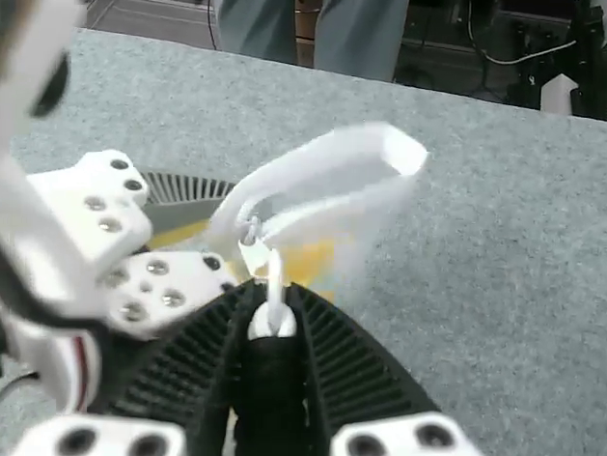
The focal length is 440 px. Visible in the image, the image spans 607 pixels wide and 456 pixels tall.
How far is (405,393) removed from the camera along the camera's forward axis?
8.8cm

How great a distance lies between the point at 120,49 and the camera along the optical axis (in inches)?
20.79

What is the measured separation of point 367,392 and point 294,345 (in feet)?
0.097

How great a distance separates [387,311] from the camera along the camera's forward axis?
1.199 ft

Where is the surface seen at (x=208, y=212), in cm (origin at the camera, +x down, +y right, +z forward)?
(-0.7, -4.1, 19.1)

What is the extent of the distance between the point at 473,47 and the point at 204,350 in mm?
1490

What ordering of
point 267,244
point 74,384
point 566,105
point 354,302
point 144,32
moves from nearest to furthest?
point 74,384 < point 267,244 < point 354,302 < point 566,105 < point 144,32

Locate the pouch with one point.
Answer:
(332, 182)

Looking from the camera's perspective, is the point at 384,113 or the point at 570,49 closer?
the point at 384,113

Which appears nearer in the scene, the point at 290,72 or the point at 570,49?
the point at 290,72

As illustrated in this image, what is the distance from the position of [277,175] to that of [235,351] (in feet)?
0.299

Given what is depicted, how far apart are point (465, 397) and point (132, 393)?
1.010 ft

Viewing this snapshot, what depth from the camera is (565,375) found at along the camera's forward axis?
33.7 cm

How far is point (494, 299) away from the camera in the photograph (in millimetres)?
366

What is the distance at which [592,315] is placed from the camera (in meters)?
0.357

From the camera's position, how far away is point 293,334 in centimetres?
11.6

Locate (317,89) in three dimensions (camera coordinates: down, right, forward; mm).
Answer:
(-154, 15, 486)

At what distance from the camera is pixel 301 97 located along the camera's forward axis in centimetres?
48.1
